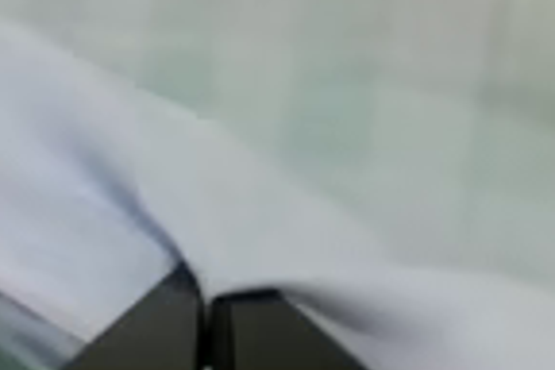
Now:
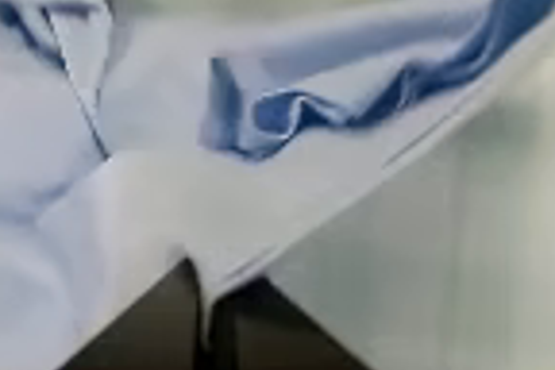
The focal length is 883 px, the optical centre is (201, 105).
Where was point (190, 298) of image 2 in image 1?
on the gripper
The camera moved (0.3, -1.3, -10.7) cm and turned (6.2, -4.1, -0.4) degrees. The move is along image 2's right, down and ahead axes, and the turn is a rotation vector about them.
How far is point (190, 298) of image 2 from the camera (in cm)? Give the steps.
Match in image 1: it moves with the camera, so can't triangulate
Depth by eye ≈ 16.8 cm
